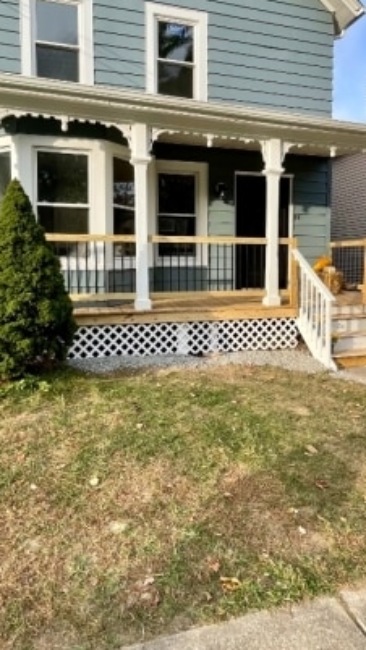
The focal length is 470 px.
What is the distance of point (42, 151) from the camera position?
277 inches

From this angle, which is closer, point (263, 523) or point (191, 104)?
point (263, 523)

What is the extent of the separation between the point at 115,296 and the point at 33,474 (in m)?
4.07

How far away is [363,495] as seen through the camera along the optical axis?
310 centimetres

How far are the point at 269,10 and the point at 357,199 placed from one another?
7.26 meters

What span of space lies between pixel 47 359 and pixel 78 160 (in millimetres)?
3512

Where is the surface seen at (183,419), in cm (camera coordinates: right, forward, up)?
(1, 430, -84)

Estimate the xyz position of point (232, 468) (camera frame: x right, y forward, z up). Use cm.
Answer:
(35, 343, -100)

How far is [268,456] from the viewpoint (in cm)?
360

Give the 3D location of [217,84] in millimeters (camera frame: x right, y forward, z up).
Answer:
(613, 8046, 4227)

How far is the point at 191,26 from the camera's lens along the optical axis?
312 inches

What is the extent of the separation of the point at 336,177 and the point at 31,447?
14.2 meters

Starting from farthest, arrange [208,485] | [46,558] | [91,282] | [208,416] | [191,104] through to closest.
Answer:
1. [91,282]
2. [191,104]
3. [208,416]
4. [208,485]
5. [46,558]

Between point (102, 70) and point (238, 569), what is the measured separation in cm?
748

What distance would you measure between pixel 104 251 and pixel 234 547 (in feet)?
18.4

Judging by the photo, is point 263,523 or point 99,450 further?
point 99,450

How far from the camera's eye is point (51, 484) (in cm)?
321

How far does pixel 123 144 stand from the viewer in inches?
293

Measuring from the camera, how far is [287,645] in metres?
1.99

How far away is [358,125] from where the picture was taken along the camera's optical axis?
7.01 meters

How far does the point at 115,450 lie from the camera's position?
3.69m

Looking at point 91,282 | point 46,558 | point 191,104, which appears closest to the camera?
point 46,558

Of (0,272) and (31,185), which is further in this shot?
(31,185)
